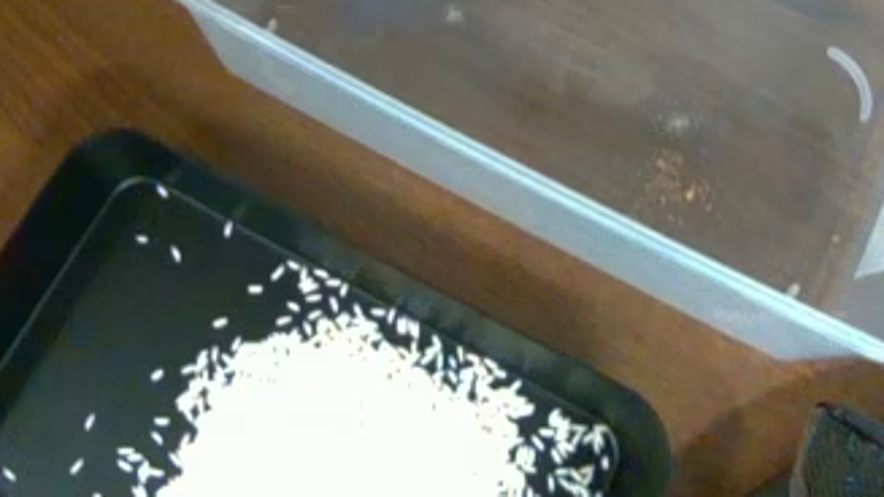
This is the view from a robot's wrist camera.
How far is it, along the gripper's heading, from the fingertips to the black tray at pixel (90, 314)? 24.4 cm
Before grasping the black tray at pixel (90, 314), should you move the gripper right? no
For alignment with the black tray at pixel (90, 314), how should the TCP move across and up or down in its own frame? left: 12.7 cm / down: 16.5 cm
